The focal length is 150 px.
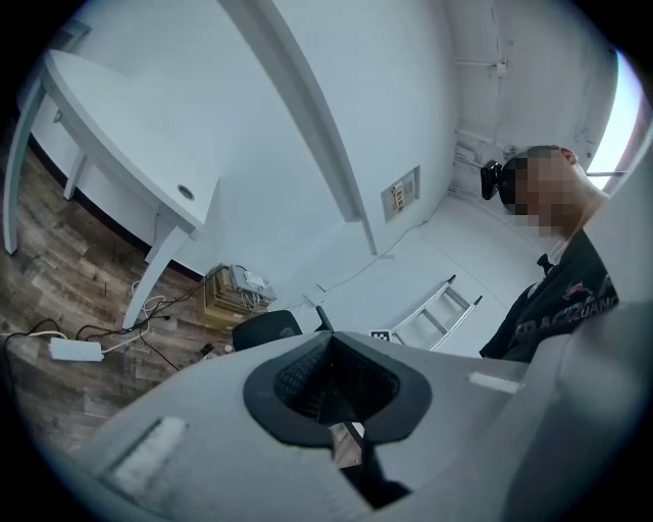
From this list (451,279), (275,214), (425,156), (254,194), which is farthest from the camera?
(451,279)

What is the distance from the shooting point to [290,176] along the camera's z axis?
3.065 feet

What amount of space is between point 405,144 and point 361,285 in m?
1.508

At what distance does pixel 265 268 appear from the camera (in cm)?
130.4

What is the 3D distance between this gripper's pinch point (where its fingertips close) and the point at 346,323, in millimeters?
1700

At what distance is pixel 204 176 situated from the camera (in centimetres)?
54.0

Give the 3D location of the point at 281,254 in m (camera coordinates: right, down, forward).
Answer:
(-0.416, -0.016, 1.299)

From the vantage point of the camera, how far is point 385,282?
68.24 inches

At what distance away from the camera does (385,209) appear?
1431 millimetres

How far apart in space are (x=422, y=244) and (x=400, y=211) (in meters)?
0.580

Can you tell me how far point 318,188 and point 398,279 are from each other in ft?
4.362

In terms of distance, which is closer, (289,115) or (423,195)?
(289,115)

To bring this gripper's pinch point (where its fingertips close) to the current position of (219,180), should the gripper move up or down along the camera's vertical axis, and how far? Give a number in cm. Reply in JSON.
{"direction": "up", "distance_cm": 48.9}

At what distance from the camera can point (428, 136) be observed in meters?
1.071

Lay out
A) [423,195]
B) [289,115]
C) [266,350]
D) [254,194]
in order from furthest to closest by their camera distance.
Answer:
[423,195]
[254,194]
[289,115]
[266,350]

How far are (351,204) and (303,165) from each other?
569mm

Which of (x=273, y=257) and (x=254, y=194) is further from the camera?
(x=273, y=257)

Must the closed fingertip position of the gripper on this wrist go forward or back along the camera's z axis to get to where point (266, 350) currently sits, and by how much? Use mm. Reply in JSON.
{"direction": "back", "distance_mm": 33}

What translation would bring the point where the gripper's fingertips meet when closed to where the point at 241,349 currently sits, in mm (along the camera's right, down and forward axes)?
(-328, 285, 357)

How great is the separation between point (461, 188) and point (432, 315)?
6.012 feet

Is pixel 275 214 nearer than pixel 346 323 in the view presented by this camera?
Yes

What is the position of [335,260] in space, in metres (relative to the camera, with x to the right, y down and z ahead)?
(0.062, 0.045, 1.656)

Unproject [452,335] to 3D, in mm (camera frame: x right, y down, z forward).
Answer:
(1153, 749, 1127)

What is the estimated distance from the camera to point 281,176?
905 millimetres

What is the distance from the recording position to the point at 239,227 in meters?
0.972

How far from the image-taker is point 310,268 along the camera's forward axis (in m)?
1.563

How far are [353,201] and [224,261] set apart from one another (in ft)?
3.854
